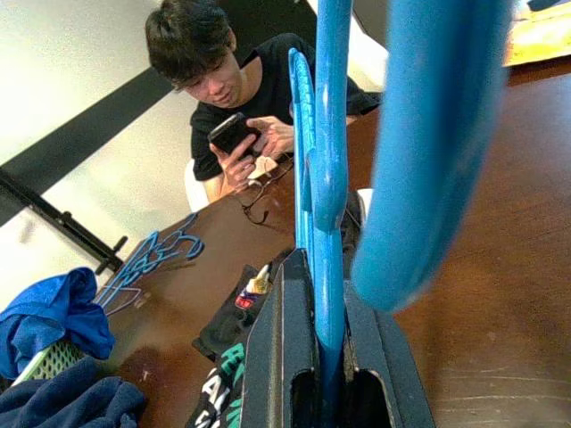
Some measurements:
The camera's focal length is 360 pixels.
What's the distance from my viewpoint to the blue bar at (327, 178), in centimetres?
6.9 cm.

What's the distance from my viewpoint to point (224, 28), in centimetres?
77.3 cm.

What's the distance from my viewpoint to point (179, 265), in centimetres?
66.8 cm.

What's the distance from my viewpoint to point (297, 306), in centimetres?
7.7 cm.

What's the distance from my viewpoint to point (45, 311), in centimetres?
49.1 cm.

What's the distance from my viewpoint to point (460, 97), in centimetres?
5.1 cm.

